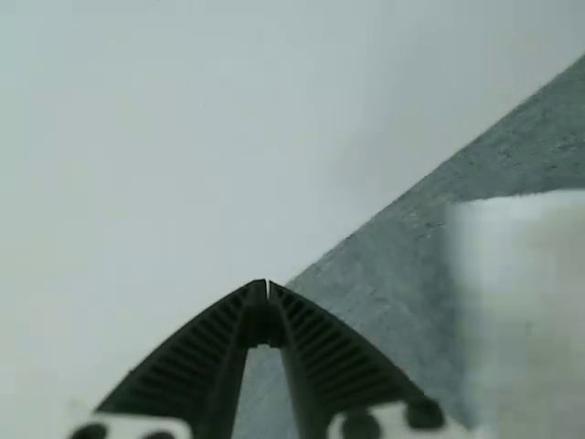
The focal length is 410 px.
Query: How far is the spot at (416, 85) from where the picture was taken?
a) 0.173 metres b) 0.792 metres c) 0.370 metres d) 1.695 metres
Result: c) 0.370 metres
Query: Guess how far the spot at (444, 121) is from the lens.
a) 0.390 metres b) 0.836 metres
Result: a) 0.390 metres
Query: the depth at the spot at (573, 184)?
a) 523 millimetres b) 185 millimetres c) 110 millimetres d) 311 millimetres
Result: d) 311 millimetres
